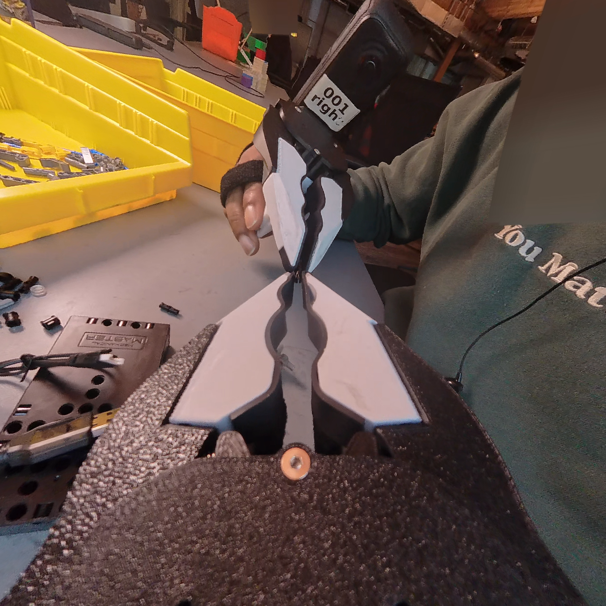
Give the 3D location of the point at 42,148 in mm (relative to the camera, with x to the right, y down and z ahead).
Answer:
(-306, -181, 298)

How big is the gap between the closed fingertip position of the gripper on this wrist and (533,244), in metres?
0.187

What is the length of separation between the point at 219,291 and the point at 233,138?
0.224 m

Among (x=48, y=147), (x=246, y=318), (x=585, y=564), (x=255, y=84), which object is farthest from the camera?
(x=255, y=84)

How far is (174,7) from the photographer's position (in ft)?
12.992

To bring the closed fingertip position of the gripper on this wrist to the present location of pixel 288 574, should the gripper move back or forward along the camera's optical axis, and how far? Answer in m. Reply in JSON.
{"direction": "back", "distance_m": 0.114}

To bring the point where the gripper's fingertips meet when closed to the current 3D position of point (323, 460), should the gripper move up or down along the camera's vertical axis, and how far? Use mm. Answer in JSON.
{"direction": "down", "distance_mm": 47}

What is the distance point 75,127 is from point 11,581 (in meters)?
0.459

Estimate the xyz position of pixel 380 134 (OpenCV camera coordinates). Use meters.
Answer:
(0.357, -0.774, 1.171)

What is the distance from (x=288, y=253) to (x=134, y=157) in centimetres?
32.3

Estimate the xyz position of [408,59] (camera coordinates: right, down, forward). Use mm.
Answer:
(70, -163, 170)

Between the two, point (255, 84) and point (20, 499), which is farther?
point (255, 84)

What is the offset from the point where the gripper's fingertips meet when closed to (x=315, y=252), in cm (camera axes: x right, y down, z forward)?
(0.8, -1.8, 0.8)

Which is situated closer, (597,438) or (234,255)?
(597,438)

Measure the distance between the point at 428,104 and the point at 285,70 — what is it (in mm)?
3012

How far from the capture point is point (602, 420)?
150mm

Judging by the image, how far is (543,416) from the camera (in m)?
0.171

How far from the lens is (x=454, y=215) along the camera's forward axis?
0.893ft

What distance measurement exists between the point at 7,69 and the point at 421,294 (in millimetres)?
586

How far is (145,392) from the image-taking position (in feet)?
0.232

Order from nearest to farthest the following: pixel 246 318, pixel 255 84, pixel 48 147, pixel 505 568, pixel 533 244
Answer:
pixel 505 568 → pixel 246 318 → pixel 533 244 → pixel 48 147 → pixel 255 84

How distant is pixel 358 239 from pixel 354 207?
0.203ft

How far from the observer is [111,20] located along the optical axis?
93.7cm

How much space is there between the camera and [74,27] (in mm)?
592

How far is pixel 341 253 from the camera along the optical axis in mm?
398

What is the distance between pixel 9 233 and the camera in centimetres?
19.8

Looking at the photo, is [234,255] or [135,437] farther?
[234,255]
